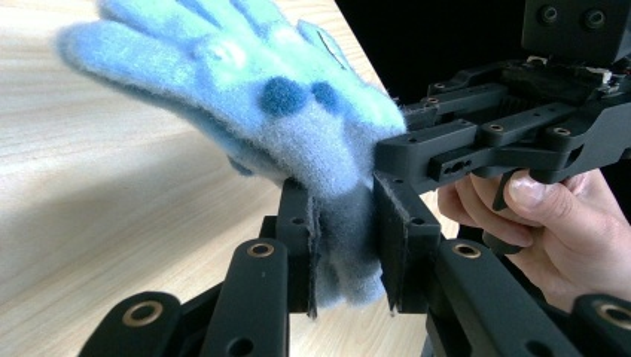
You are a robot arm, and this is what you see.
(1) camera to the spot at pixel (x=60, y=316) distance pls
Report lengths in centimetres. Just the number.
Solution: 12.8
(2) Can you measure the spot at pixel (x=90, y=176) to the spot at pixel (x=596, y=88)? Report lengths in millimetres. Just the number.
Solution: 233
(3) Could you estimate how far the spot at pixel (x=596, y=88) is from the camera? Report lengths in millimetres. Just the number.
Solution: 137
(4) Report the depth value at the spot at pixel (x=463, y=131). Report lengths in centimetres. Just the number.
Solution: 12.0
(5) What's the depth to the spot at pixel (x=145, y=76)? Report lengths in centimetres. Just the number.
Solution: 8.9
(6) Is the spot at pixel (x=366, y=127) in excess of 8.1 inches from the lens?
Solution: No.
